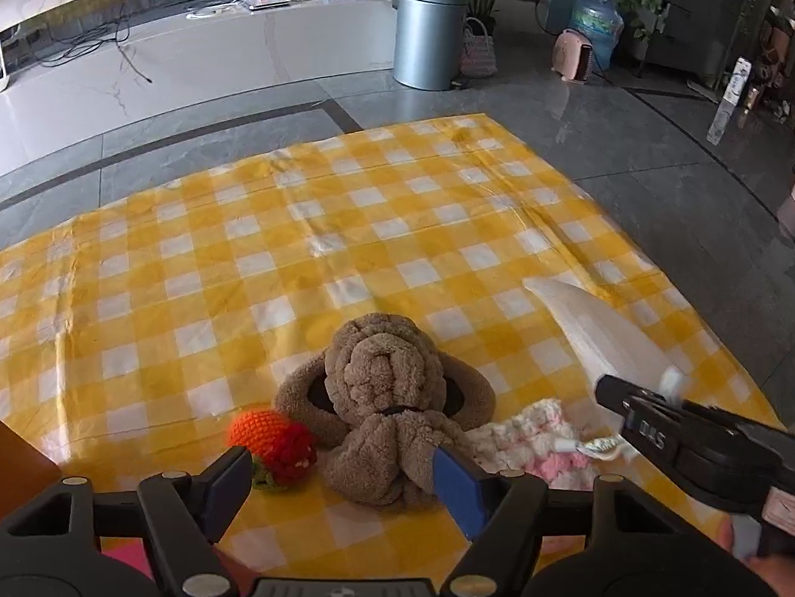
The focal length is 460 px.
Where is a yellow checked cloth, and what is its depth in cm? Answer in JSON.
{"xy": [230, 280], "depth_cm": 35.7}
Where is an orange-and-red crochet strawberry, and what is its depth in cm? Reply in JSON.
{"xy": [273, 448], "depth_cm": 24.4}
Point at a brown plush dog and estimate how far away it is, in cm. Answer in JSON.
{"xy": [388, 402], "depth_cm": 25.2}
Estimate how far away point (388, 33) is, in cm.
139.4
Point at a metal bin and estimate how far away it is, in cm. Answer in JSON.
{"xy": [428, 30], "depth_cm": 123.7}
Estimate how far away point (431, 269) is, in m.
0.368
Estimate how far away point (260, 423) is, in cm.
25.2
